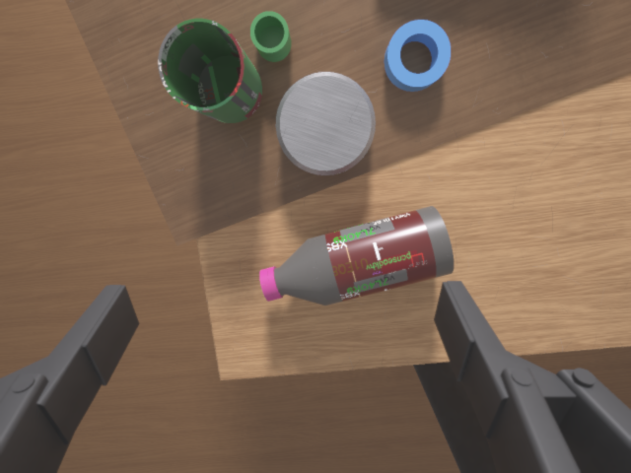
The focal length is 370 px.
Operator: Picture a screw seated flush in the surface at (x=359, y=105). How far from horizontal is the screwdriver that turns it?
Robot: About 90°
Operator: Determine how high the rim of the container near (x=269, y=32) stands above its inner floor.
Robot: About 2.0 cm
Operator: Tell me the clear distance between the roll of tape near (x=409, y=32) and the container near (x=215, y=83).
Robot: About 11.2 cm
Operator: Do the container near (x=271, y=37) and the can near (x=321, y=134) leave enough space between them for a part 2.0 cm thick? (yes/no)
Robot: Yes
